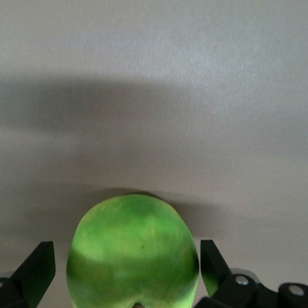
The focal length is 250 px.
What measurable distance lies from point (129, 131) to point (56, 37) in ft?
0.237

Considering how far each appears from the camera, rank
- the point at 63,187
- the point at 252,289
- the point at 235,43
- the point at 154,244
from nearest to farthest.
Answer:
the point at 252,289
the point at 154,244
the point at 235,43
the point at 63,187

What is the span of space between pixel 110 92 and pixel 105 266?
101 mm

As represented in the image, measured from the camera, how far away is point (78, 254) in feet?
0.433

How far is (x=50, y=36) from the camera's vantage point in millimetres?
146

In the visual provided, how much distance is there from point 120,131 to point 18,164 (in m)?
0.076

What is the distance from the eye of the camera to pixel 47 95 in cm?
15.6

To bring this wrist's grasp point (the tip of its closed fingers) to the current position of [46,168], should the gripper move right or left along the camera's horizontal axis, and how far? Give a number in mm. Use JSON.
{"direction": "left", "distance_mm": 57}

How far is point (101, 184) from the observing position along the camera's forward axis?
0.174 metres

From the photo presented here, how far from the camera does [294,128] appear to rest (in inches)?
6.59

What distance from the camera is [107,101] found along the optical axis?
6.22 inches

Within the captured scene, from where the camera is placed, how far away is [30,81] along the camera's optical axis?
153 millimetres

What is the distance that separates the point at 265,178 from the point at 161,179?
0.073 meters

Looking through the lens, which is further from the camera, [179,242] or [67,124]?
[67,124]

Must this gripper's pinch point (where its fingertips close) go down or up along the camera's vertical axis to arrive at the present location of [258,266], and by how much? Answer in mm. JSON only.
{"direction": "down", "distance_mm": 28}

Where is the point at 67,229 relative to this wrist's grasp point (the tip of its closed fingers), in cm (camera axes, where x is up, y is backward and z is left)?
(0.3, -2.0, 4.8)

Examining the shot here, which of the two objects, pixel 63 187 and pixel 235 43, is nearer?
pixel 235 43

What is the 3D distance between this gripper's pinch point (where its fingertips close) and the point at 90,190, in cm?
4.6

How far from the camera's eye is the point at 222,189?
0.178 m

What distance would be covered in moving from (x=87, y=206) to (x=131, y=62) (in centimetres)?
10.4

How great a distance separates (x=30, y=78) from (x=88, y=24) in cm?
4.9

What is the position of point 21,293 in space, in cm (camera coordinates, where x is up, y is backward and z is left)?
(-6.3, -10.9, 6.0)

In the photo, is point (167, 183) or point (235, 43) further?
point (167, 183)

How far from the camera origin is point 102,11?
143mm

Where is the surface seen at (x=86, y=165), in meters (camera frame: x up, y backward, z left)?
(-0.008, -0.170, 0.046)

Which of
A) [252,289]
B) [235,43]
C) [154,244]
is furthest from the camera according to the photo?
[235,43]

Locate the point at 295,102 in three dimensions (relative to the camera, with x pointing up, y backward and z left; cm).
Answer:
(3.3, -16.2, -9.1)
